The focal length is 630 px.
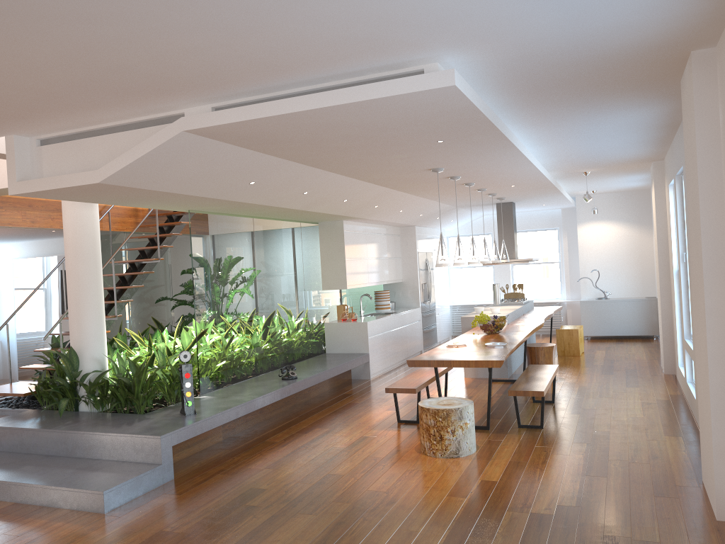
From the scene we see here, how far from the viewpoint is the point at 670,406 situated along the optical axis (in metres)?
6.34

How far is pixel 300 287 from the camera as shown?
8.50m

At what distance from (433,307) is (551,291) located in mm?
2731

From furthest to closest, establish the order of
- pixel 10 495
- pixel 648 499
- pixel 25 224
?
pixel 25 224, pixel 10 495, pixel 648 499

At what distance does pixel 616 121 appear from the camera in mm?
5409

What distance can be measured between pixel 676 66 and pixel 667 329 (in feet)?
16.2

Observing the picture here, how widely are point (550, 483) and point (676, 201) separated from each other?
11.9 feet

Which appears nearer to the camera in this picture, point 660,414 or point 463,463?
point 463,463

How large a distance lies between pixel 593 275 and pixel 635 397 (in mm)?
5480

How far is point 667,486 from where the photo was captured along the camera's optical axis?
419cm

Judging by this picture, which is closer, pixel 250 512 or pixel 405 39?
pixel 405 39

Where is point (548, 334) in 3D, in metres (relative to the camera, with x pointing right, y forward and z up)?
(3.78, 12.77, -1.27)

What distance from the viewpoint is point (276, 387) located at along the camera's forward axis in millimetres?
6590

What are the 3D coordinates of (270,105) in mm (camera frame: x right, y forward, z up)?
(-556, 3808, 1011)

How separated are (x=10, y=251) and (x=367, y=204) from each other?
6.73 meters

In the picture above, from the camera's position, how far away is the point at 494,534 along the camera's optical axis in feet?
11.8

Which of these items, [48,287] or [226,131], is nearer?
[226,131]

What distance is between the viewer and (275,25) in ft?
9.46

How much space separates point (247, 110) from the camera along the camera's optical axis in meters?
3.87

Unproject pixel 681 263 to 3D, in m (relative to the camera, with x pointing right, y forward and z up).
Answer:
(3.28, 6.46, 0.09)

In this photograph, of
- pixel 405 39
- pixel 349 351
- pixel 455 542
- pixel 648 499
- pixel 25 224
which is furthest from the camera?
pixel 349 351

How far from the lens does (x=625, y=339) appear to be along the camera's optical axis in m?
11.4

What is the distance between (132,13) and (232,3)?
0.43 meters
